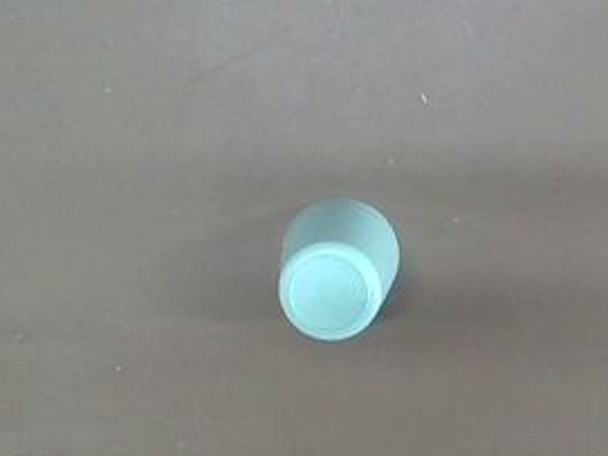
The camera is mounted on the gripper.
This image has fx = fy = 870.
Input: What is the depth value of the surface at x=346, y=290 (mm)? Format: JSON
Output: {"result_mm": 476}
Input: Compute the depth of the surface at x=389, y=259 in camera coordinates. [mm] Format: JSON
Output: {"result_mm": 532}
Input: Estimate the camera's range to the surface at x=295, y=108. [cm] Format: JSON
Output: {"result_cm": 54.4}
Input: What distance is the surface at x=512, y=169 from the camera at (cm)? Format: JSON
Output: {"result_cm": 53.7}
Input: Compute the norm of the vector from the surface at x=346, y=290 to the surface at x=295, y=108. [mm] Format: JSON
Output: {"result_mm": 131}
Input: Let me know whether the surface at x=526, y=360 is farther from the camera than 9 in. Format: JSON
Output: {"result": true}
